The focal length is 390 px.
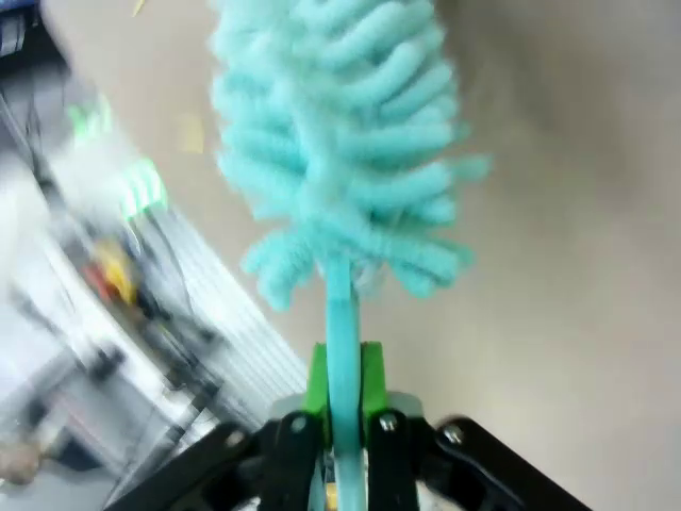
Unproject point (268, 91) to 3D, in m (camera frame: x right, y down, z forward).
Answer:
(-0.020, -0.049, 0.100)

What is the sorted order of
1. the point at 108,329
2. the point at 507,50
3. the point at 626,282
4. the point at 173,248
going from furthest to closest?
the point at 108,329
the point at 173,248
the point at 626,282
the point at 507,50

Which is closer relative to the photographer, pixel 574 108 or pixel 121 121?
pixel 574 108

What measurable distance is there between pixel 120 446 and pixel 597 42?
1.18m

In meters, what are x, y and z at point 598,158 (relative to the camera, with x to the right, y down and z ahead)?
(0.140, -0.057, 0.171)

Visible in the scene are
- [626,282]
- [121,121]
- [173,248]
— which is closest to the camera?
[626,282]

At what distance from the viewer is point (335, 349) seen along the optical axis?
11.1 cm

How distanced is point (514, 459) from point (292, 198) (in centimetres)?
8.8

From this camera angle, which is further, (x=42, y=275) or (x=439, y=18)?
(x=42, y=275)

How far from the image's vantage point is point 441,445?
0.09 m

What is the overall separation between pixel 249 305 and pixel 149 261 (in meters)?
0.23

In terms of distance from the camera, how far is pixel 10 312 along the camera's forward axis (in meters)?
0.66

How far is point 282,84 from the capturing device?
0.306 feet

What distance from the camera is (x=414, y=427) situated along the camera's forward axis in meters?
0.10

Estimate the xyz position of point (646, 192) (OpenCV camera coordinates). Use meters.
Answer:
(0.172, -0.040, 0.165)

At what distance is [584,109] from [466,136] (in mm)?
69

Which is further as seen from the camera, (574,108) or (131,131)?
(131,131)

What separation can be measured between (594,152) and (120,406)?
3.876ft

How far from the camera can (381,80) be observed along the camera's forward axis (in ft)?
0.31

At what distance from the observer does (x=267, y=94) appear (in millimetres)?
101

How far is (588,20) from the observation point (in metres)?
0.13

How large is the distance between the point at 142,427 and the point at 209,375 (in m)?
0.39

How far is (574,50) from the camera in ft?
0.48
